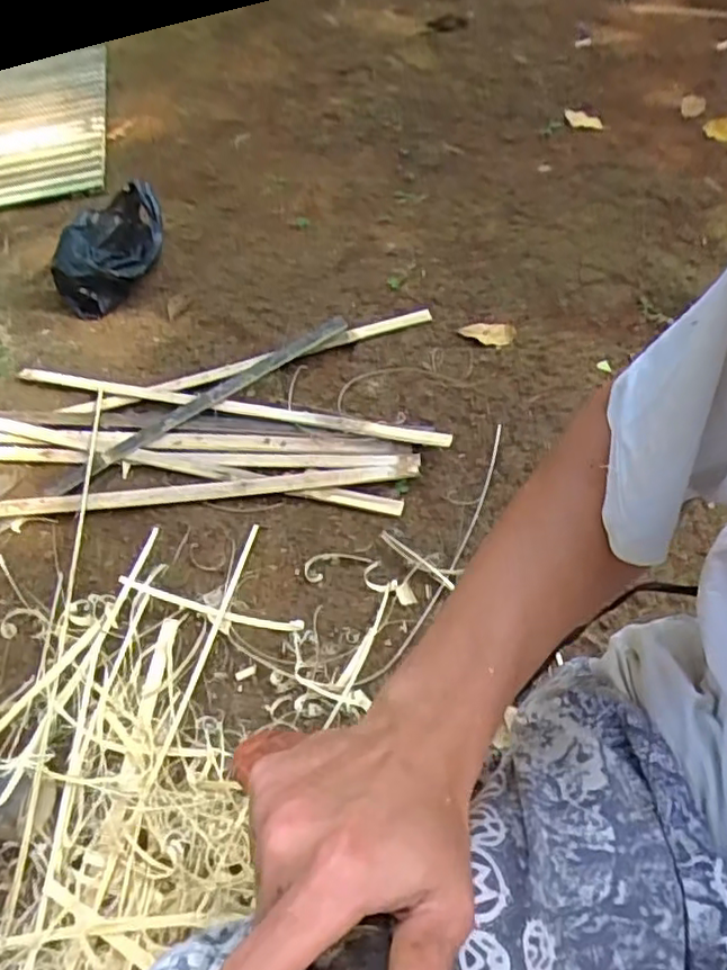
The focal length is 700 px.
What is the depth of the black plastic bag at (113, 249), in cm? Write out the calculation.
Opposite edges: (59, 295), (160, 207)
Actual size ≈ 24.7 cm
Apparent size = √((160 - 59)² + (295 - 207)²) = 134 px
Depth = focal length · actual size / apparent size = 700 · 24.7 / 134 = 129.0 cm
